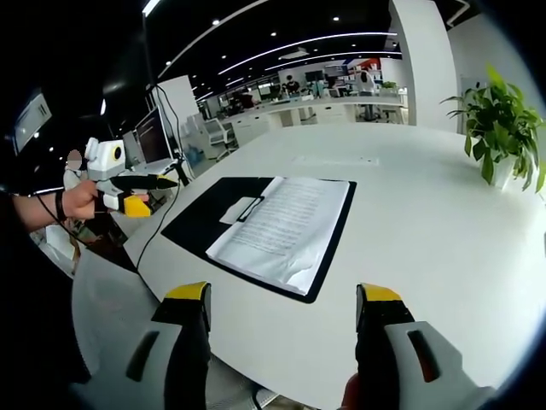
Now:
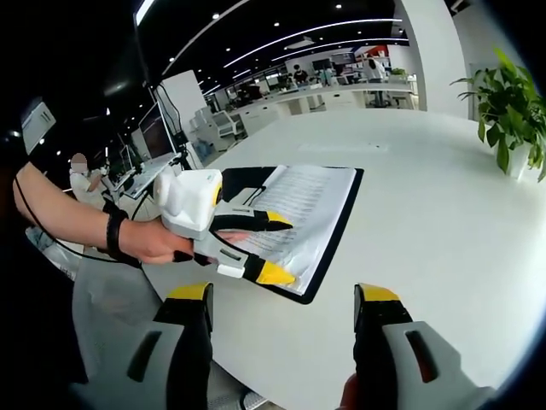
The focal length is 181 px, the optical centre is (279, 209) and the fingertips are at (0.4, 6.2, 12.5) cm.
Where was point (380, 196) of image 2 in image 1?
[373, 207]
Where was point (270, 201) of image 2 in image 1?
[270, 209]
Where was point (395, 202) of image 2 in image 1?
[386, 212]
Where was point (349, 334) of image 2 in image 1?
[351, 333]
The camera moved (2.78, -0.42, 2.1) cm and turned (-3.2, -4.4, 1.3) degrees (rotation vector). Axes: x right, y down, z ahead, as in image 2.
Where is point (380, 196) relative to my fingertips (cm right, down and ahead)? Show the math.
In image 1: (373, 207)
Lens distortion: too large to triangulate
Estimated depth: about 29.8 cm
Right of the camera: about 18.8 cm
Down from the camera: about -2.3 cm
Offset = (right, down, depth) - fingertips = (18.8, -2.3, 29.8) - (0.4, 6.2, 12.5) = (18.4, -8.5, 17.3) cm
Would closing now pinch that exact spot? no
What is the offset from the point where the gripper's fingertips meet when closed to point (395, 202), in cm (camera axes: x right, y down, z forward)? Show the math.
In image 1: (386, 212)
Lens distortion: too large to triangulate
Estimated depth: about 27.4 cm
Right of the camera: about 20.5 cm
Down from the camera: about -1.1 cm
Offset = (right, down, depth) - fingertips = (20.5, -1.1, 27.4) - (0.4, 6.2, 12.5) = (20.1, -7.3, 14.9) cm
Would closing now pinch that exact spot? no
